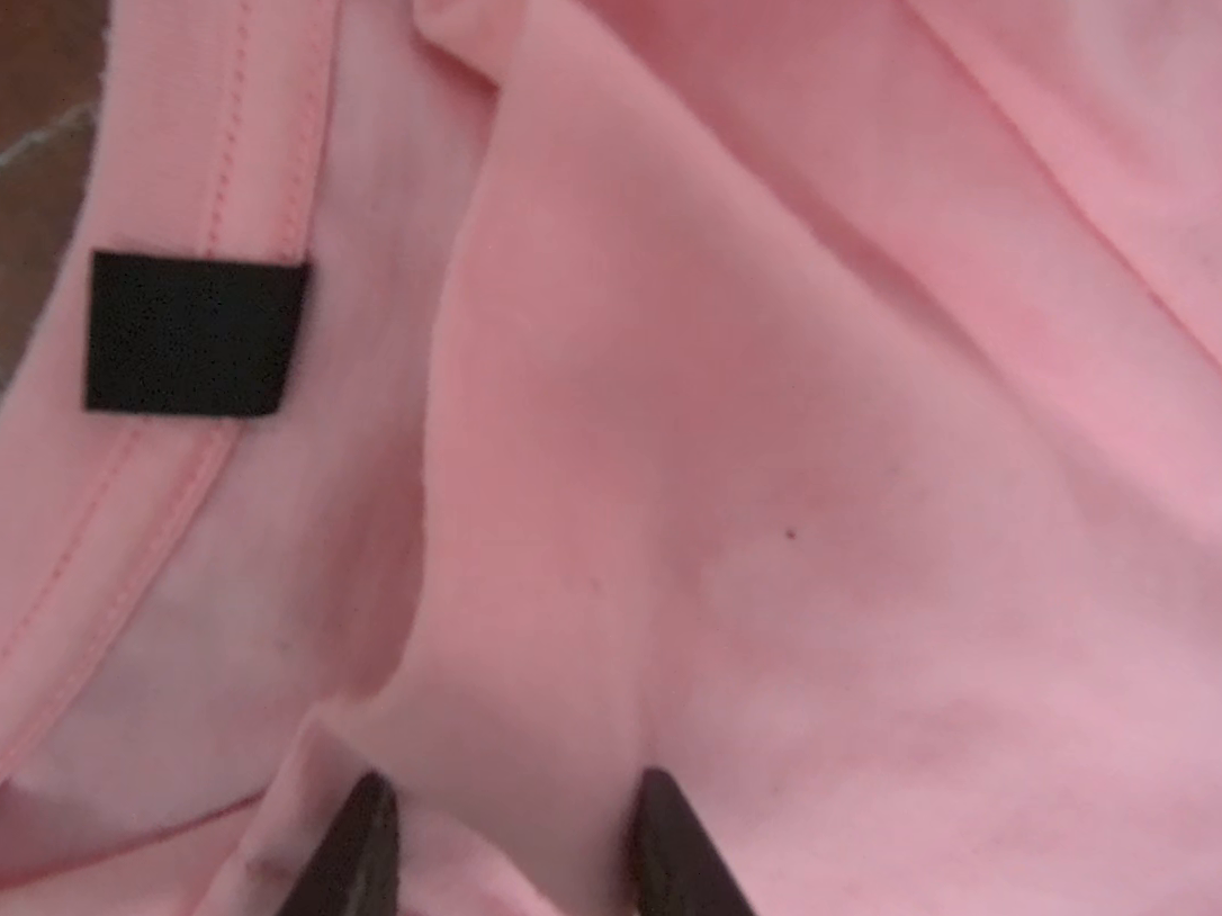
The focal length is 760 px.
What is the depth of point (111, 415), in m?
0.082
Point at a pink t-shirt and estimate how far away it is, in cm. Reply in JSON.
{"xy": [910, 141], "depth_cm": 8.6}
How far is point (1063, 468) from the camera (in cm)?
9.3
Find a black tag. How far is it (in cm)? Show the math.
Pixel: (190, 323)
Opposite edges: (89, 330), (294, 345)
Apparent size = √((294 - 89)² + (345 - 330)²) = 206 px
Actual size ≈ 2.1 cm
Distance = focal length × actual size / apparent size = 760 × 2.1 / 206 = 7.7 cm
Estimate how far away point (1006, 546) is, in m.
0.092
